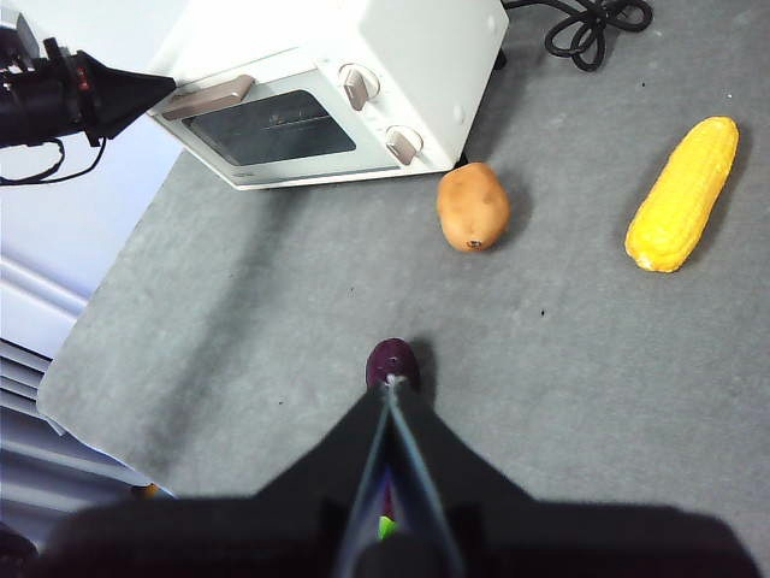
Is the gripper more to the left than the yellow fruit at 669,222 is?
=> Yep
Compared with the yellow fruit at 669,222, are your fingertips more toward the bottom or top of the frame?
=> Bottom
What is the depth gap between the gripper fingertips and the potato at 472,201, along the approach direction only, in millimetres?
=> 344 mm
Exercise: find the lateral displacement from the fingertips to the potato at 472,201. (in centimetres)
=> 6.7 cm to the right
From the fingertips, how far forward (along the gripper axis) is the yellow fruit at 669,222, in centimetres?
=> 25.1 cm
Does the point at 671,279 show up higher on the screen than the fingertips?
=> Yep
